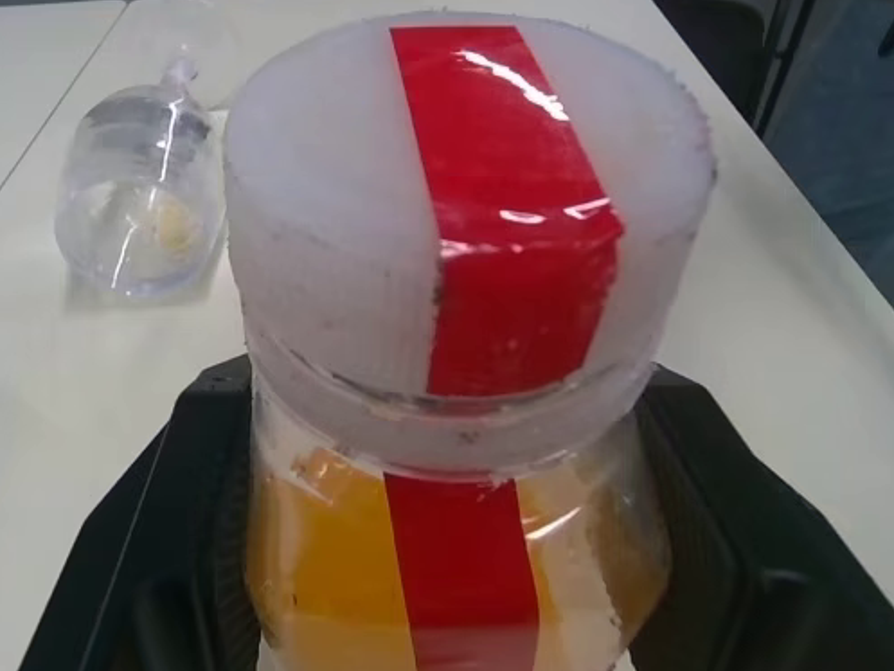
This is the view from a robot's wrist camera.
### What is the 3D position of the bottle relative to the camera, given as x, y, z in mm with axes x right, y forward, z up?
(4, 61, -22)

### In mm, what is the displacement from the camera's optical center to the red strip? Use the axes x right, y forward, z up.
(8, 61, -22)

